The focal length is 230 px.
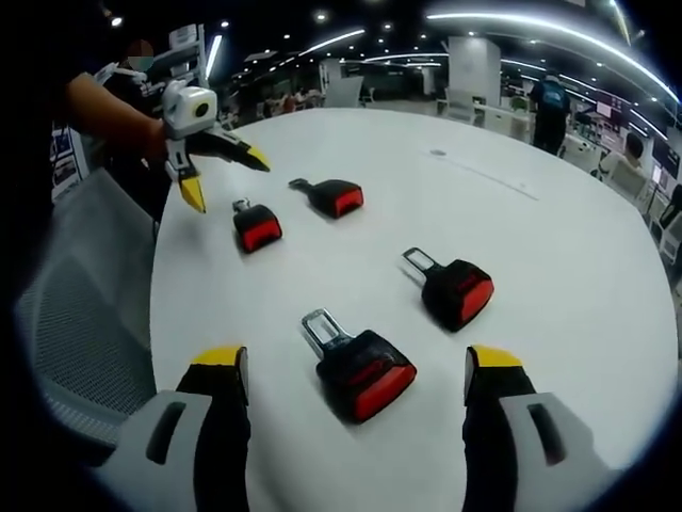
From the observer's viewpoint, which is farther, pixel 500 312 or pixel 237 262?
pixel 237 262

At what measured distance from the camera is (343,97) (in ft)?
4.218

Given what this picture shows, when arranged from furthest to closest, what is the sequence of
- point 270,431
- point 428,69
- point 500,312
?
point 428,69
point 500,312
point 270,431

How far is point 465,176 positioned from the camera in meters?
0.380

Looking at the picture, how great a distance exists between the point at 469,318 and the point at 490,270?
83 millimetres

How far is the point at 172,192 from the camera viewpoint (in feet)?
1.561

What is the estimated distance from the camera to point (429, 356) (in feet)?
0.474

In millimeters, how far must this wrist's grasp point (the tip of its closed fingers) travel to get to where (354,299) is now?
70

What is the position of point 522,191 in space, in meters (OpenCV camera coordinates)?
(0.336, -0.117, 0.324)

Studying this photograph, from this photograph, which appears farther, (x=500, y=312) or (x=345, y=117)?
(x=345, y=117)

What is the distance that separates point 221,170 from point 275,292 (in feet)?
1.712

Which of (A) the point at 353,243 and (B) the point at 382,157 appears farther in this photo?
(B) the point at 382,157

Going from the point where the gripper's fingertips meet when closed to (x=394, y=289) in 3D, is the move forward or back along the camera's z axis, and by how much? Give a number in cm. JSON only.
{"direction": "forward", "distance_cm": 7.2}

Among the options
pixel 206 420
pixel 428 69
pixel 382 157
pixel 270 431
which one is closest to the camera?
pixel 206 420

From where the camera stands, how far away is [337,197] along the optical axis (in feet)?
0.888

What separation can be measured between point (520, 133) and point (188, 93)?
9.604ft

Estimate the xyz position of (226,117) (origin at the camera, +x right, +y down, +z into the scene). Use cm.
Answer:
(-260.2, -288.3, 366.5)

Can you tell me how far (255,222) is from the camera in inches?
9.50

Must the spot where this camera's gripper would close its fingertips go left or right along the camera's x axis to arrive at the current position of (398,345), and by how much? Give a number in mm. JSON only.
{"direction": "right", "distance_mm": 34}

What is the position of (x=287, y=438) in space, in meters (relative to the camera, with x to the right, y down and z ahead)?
(-0.039, 0.121, 0.104)

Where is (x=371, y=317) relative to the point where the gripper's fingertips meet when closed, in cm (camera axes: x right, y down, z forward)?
(1.5, -0.9, 5.2)

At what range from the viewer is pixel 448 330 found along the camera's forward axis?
15.9cm

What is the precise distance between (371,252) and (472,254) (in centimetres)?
11.5

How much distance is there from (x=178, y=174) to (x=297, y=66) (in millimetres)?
5697

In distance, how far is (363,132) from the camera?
0.601 metres

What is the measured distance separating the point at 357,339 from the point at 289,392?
0.064 m

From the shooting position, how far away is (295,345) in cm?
16.1
